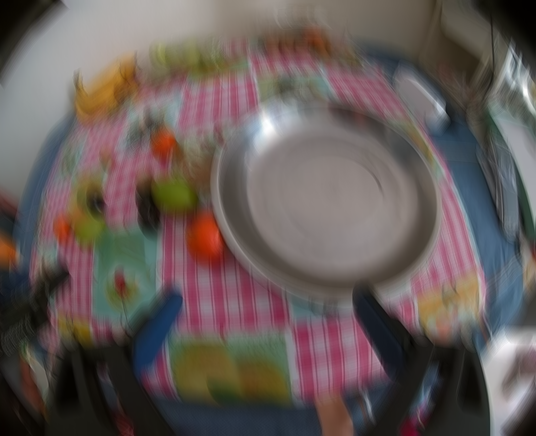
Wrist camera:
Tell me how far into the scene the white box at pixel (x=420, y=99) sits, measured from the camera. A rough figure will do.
22 cm
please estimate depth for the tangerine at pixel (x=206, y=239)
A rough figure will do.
16 cm
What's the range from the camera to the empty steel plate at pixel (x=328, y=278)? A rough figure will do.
17 cm
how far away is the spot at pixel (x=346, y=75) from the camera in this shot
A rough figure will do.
27 cm
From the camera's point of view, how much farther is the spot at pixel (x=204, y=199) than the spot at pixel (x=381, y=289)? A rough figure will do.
8 cm
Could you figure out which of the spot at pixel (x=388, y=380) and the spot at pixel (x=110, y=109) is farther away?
The spot at pixel (x=110, y=109)
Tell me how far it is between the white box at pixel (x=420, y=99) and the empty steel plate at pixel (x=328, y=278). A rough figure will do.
33 cm
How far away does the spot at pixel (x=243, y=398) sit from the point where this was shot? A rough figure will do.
14 cm
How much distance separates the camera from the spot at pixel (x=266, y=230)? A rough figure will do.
20 cm
